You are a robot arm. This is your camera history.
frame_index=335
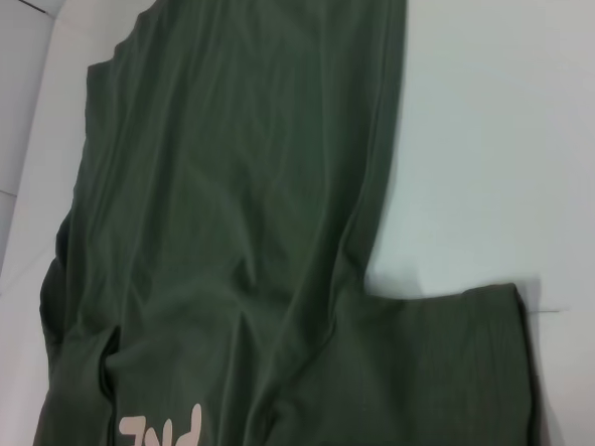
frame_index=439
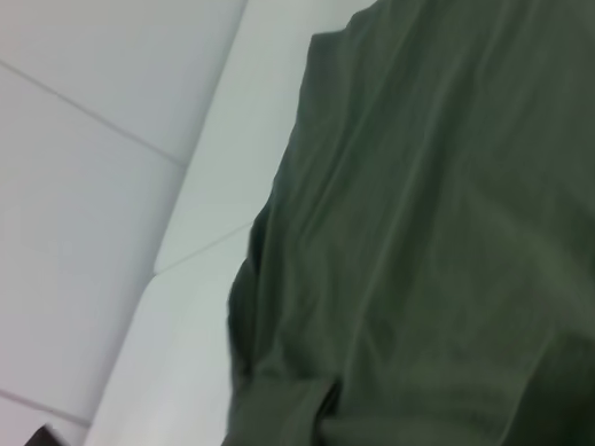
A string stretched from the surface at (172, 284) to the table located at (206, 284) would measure 11.5 cm.
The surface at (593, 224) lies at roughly 32.8 cm from the camera.
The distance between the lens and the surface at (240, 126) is 90.2 cm.
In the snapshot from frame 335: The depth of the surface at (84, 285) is 60.8 cm.
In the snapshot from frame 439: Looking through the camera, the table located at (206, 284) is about 74.4 cm away.
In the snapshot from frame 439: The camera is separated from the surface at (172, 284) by 84.6 cm.
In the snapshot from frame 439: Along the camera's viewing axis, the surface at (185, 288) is 79.9 cm out.
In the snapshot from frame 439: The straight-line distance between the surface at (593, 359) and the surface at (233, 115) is 72.0 cm.
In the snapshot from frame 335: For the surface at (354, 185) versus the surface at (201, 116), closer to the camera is the surface at (354, 185).
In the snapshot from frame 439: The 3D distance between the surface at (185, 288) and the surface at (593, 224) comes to 54.6 cm.
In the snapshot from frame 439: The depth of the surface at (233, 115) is 95.0 cm.
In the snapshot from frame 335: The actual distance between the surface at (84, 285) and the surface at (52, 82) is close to 61.1 cm.
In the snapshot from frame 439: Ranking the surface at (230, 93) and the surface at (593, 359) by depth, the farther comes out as the surface at (230, 93).
